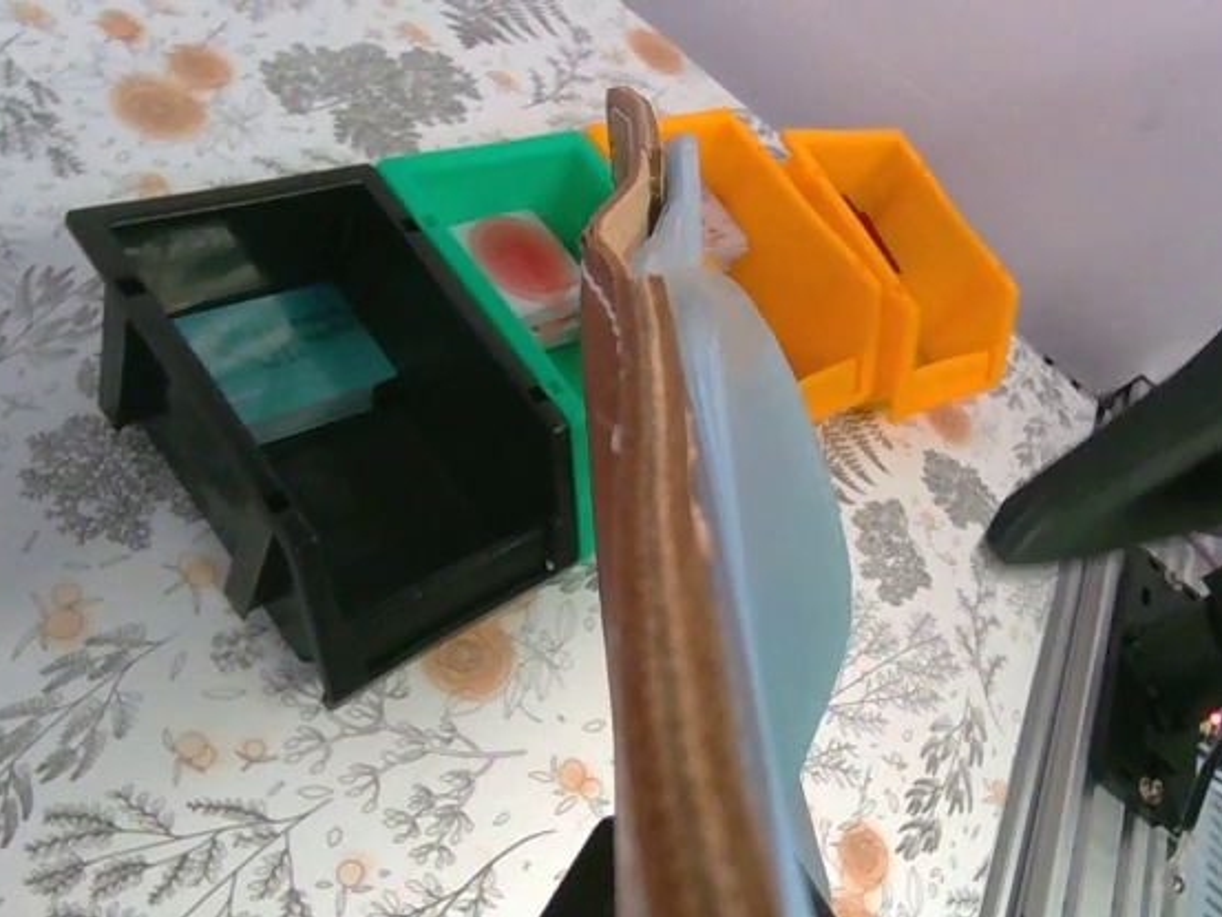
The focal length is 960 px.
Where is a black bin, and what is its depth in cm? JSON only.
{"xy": [392, 520], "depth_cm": 40.4}
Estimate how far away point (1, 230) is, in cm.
38.4
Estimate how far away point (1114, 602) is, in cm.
61.8
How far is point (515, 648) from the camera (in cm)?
40.3
